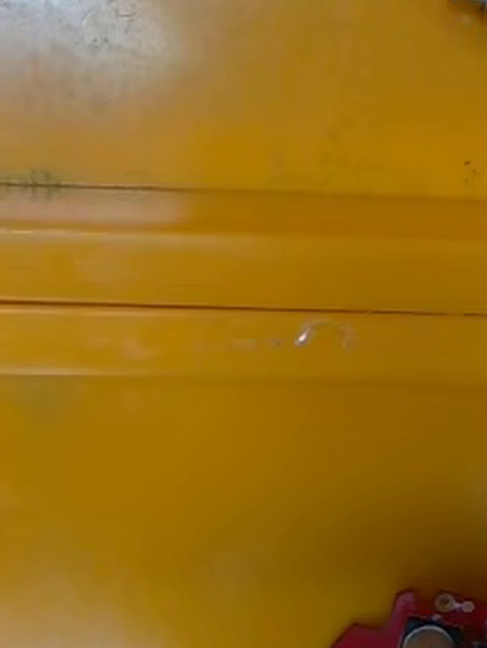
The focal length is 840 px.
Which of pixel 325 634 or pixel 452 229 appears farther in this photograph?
pixel 325 634

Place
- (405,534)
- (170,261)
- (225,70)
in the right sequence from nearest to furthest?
(170,261), (225,70), (405,534)

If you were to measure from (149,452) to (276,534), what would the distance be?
47 millimetres

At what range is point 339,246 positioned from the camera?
168 mm

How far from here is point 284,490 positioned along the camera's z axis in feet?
0.81

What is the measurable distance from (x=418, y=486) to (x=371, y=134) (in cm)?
10.3

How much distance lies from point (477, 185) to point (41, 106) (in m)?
0.12

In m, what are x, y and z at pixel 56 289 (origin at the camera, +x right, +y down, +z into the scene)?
(-0.038, -0.007, 0.169)

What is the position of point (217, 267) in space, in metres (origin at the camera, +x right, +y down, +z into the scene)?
(-0.005, -0.011, 0.169)

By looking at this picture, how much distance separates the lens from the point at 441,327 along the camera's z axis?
172 mm

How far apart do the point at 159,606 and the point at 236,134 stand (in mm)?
144

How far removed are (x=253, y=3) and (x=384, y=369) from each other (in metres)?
0.11

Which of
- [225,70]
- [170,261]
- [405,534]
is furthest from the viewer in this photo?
[405,534]

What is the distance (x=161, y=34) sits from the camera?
0.22 m

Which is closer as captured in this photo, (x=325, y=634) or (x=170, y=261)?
(x=170, y=261)

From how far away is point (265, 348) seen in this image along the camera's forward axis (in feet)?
0.56

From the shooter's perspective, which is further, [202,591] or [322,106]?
[202,591]

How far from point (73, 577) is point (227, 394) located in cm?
7.6

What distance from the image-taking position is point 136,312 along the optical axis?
0.558ft

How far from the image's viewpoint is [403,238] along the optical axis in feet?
0.56

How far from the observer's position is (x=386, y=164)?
229 mm

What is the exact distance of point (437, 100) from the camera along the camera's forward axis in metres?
0.23

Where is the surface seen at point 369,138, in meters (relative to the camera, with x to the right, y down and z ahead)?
(0.034, -0.049, 0.228)
